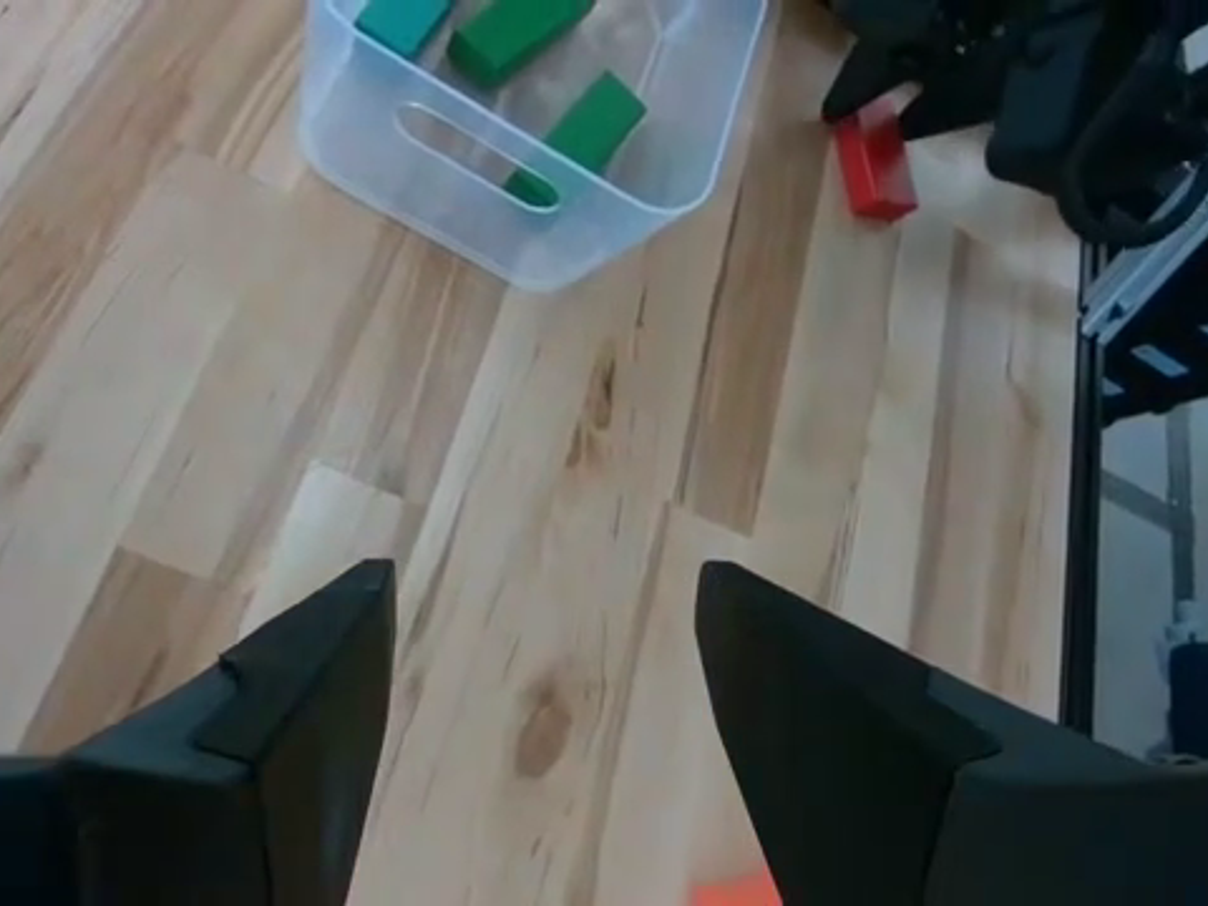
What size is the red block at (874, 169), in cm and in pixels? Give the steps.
True size ≈ 5.6 cm
Opposite edges: (862, 110), (886, 221)
Apparent size = sqrt((886 - 862)^2 + (221 - 110)^2) = 114 px
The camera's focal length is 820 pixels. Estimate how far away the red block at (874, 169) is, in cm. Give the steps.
Depth = focal length * true size / apparent size = 820 * 5.6 / 114 = 40.3 cm
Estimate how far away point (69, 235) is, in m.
0.261
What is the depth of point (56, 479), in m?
0.243
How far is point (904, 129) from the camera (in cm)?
40.1
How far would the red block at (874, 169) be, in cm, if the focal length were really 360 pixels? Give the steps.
Depth = focal length * true size / apparent size = 360 * 5.6 / 114 = 17.7 cm
